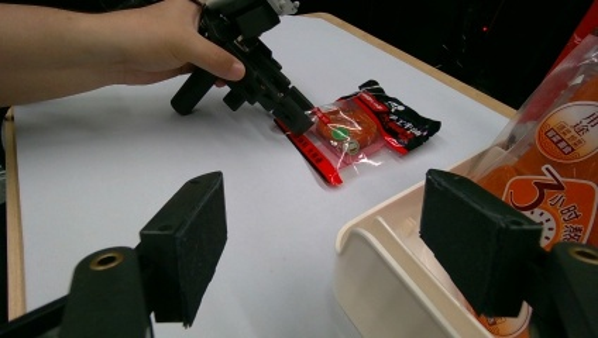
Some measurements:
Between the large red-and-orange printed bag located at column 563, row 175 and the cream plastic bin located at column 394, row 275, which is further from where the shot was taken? The large red-and-orange printed bag
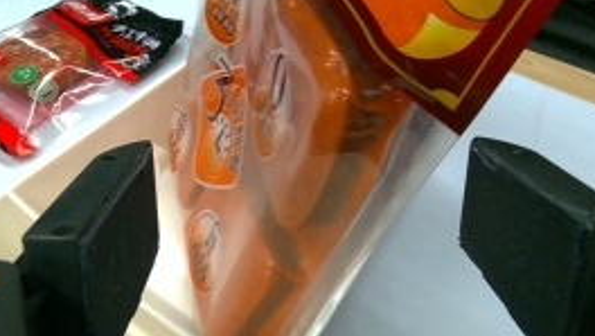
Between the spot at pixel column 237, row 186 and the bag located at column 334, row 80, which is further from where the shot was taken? The spot at pixel column 237, row 186
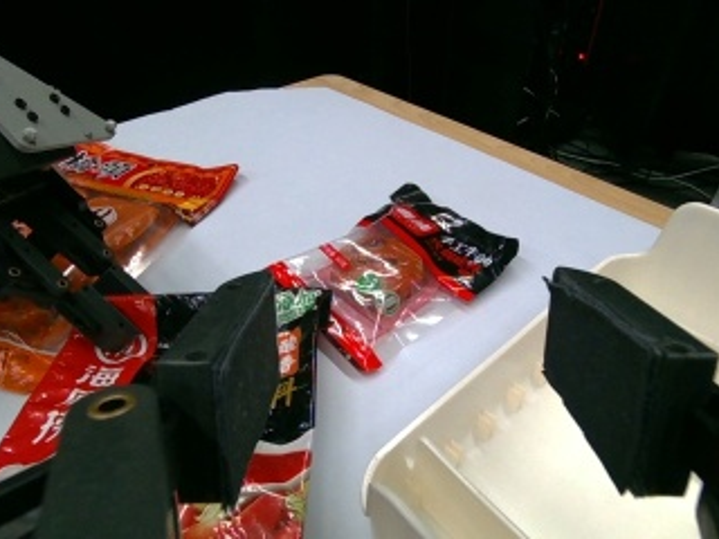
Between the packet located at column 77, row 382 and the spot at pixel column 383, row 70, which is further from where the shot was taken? The spot at pixel column 383, row 70
